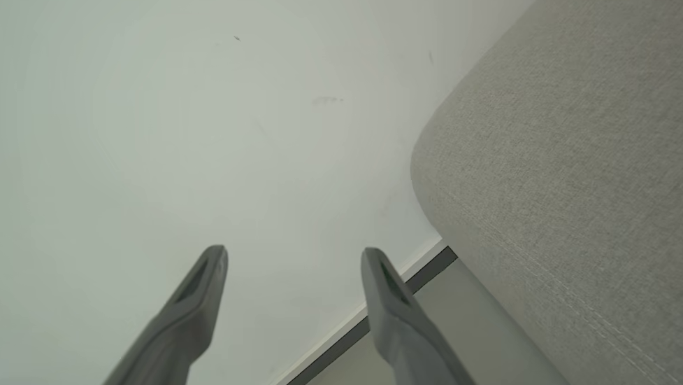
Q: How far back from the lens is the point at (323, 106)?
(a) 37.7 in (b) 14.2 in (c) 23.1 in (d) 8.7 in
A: c
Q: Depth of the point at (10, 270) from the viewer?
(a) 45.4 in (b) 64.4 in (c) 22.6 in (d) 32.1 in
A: c
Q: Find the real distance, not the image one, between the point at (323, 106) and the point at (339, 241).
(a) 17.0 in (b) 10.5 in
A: b
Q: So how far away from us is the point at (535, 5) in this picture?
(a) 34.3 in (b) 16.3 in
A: b
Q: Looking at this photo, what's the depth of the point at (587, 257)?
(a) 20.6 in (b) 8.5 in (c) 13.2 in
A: b
